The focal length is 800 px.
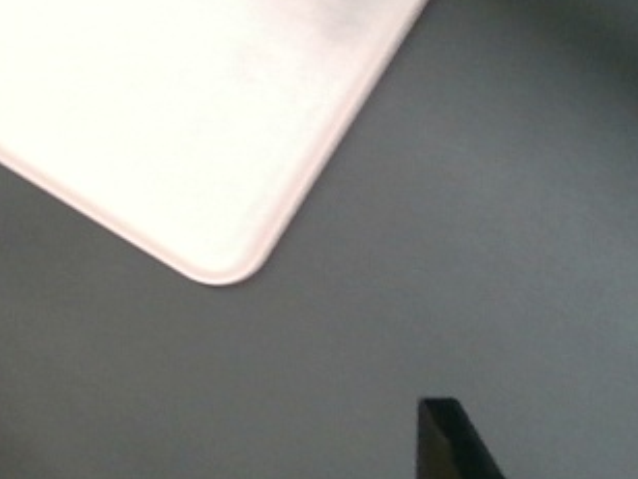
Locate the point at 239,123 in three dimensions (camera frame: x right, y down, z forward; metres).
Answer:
(-0.051, -0.074, 0.501)

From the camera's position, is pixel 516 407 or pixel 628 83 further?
pixel 516 407

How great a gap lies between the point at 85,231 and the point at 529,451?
1.060 feet

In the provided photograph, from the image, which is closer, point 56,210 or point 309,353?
point 56,210

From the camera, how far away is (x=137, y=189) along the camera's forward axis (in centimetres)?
50.2

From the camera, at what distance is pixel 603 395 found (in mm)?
558

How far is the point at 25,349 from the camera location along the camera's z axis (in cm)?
51.7

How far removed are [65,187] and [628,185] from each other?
35.9 centimetres

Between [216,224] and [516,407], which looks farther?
[516,407]

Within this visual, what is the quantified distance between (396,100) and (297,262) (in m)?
0.121

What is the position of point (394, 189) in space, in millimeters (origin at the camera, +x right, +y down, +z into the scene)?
(47, -33, 519)

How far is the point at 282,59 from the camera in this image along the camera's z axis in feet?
1.627

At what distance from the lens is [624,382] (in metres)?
0.558

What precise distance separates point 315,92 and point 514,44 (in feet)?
0.421

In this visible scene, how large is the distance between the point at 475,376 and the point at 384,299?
7.8cm

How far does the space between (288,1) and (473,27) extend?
11.7 cm

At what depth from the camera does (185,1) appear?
19.03 inches

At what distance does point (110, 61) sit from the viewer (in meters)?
0.486

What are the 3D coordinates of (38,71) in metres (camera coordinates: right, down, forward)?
(-0.178, -0.106, 0.482)

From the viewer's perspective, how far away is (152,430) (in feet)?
1.756

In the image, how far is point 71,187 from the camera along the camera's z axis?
0.498 meters
